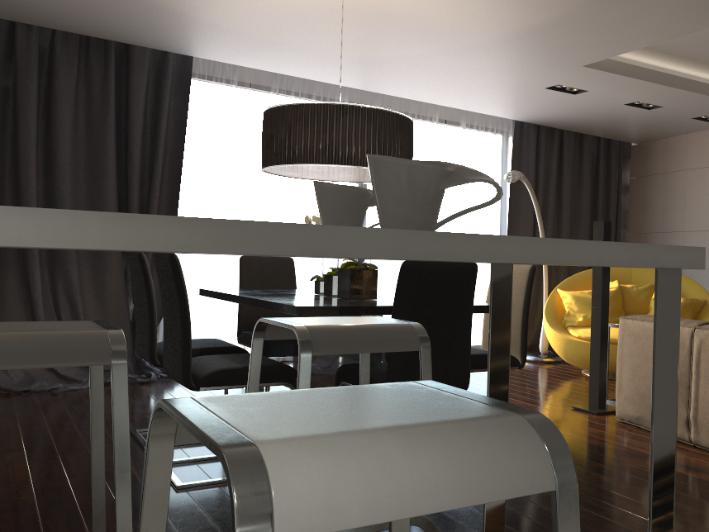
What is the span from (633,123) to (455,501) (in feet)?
24.6

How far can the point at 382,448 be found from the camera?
651 mm

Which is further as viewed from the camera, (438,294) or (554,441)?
(438,294)

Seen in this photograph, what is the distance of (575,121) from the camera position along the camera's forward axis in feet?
24.3

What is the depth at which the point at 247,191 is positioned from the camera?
21.6 ft

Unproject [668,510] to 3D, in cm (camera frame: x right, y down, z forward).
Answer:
(54, 43, 121)

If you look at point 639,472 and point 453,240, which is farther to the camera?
point 639,472

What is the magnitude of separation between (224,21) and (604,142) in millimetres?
5204

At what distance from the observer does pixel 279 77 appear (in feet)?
22.2

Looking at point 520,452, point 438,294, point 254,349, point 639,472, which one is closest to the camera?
point 520,452

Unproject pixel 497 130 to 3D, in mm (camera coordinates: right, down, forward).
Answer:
(1618, -1540, 8129)

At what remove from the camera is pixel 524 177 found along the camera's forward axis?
6265 millimetres

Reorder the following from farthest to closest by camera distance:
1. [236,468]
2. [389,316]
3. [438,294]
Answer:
[389,316]
[438,294]
[236,468]

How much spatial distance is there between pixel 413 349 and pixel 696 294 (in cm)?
536

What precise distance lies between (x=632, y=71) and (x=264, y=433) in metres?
5.73

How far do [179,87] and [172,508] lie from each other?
408 cm

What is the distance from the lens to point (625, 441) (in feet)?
12.7

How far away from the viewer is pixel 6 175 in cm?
553

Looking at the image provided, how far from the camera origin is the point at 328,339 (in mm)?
1716

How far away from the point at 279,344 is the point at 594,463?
78.0 inches

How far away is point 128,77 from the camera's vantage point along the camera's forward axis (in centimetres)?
587

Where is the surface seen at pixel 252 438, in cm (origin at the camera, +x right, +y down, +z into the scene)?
(-9, 15, 65)

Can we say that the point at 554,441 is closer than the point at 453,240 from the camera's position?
Yes
